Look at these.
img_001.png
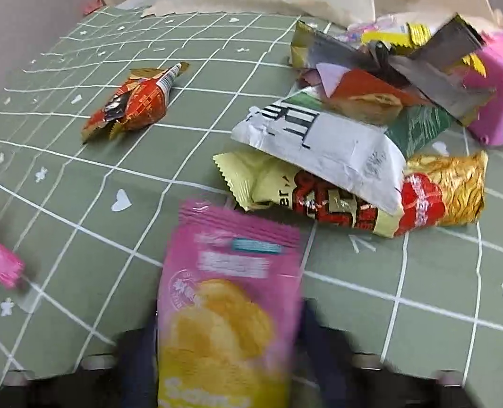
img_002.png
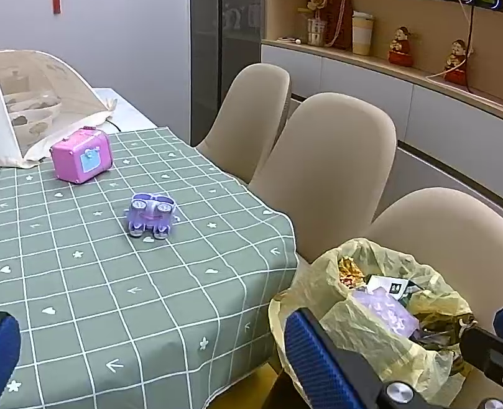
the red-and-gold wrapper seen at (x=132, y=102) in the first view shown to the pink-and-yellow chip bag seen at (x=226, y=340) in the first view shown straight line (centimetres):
17.0
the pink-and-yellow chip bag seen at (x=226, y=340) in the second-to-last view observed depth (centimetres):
9.4
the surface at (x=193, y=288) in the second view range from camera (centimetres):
43.4
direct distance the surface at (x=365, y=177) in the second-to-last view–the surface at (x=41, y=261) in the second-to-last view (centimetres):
18.9
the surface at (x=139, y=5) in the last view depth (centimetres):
204.8
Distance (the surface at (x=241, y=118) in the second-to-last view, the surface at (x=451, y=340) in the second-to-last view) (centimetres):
18.7
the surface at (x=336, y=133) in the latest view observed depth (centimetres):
97.5
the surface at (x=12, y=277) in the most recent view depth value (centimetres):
39.8
